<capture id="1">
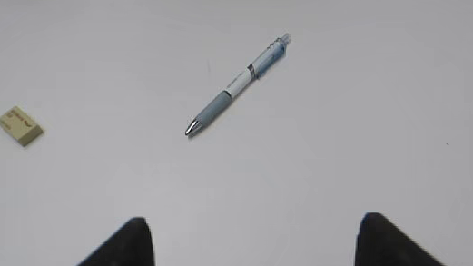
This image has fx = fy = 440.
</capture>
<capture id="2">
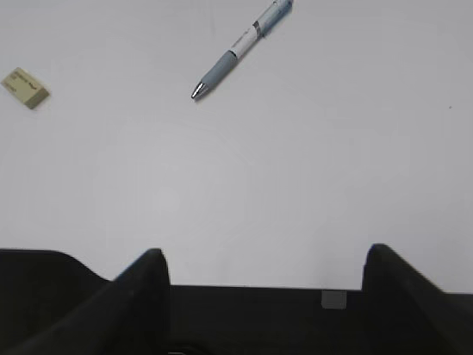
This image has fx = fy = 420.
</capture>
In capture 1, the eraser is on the left.
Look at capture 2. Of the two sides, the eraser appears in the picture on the left.
